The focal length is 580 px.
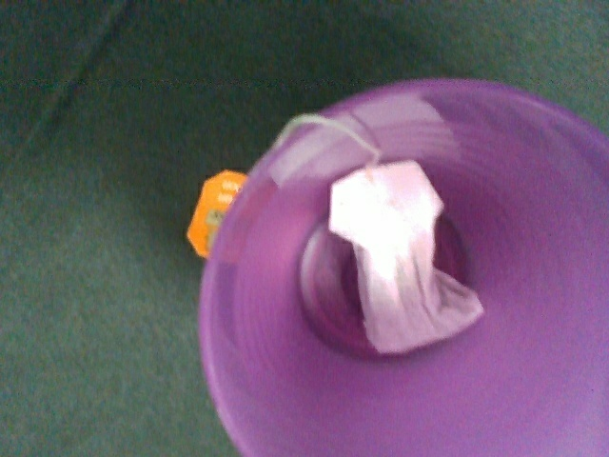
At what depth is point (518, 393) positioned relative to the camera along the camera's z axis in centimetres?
12.8

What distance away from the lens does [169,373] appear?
178mm

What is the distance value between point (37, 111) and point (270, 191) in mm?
108

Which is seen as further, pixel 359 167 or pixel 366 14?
pixel 366 14

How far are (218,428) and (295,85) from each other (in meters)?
0.11

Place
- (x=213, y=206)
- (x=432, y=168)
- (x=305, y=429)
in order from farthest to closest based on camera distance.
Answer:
(x=213, y=206)
(x=432, y=168)
(x=305, y=429)

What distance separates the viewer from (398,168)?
137mm

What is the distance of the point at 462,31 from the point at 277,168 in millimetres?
105

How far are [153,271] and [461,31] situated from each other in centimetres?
11.7

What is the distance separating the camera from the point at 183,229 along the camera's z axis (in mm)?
177

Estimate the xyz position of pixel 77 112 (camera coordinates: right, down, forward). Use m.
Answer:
(-0.069, -0.035, 0.177)

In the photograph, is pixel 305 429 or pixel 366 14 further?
pixel 366 14

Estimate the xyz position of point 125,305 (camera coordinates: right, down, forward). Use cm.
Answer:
(-5.5, 2.3, 17.8)

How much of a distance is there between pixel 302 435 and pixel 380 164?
0.208ft

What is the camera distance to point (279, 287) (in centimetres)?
15.4

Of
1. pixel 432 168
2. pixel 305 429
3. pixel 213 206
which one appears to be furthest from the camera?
pixel 213 206

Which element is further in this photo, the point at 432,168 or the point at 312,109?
the point at 312,109

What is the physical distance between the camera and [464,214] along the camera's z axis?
16.1 cm

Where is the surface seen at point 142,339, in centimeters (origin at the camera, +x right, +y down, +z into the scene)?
(-5.0, 3.4, 17.8)

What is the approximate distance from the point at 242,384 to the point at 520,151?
6.9cm

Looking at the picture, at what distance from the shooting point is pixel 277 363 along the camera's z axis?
13.1cm

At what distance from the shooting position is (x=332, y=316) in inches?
6.90

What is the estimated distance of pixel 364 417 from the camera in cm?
13.6
